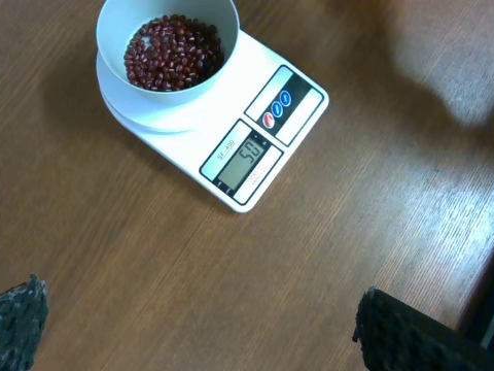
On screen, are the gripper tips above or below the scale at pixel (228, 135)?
below
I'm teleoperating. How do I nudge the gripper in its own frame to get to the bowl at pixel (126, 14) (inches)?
left by 2.9, up by 3.1, forward by 10.8
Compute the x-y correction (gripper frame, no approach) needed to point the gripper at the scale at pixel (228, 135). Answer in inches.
right by 0.8, down by 1.0
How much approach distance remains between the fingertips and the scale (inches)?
9.6
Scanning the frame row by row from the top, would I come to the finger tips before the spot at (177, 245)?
no
